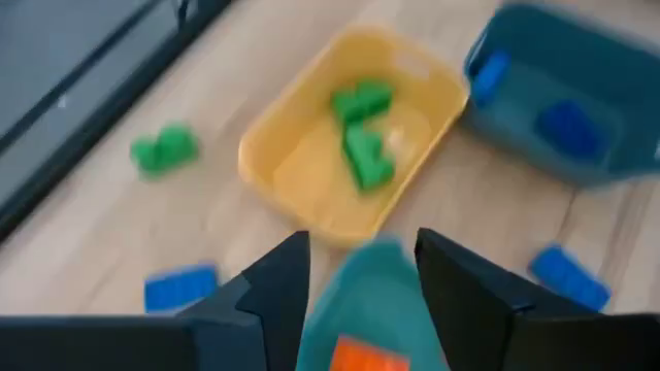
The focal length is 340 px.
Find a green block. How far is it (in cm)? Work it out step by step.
Position in the image: (159, 155)
Edge pixels: (137, 163), (193, 135)
Span in the image = sqrt((193 - 137)^2 + (163 - 135)^2) = 63 px
Actual span: about 6.7 cm
Distance from the camera = focal length * actual span / span in the image = 340 * 6.7 / 63 = 36.2 cm
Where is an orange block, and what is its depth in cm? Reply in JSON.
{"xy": [356, 355], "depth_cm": 29.0}
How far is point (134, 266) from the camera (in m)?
0.34
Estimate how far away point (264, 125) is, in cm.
31.3
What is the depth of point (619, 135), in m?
0.38
